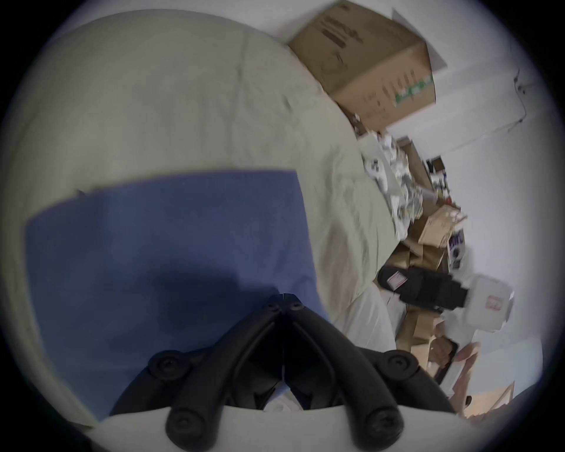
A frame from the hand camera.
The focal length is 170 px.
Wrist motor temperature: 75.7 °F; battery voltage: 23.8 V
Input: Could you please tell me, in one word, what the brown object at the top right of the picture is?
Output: Box
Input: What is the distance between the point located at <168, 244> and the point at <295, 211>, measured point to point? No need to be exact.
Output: 14 centimeters
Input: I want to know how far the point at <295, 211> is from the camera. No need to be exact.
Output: 19 centimeters
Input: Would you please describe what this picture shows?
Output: A dark gripper is held over a blue cloth lying on a pale, fabric-covered surface, with assorted clutter off to the right.
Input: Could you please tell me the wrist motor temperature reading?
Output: The wrist motor temperature is 75.7 °F.
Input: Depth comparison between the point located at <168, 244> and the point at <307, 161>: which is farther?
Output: The point at <307, 161>
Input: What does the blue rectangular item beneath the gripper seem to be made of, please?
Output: It seems to be made of fabric.
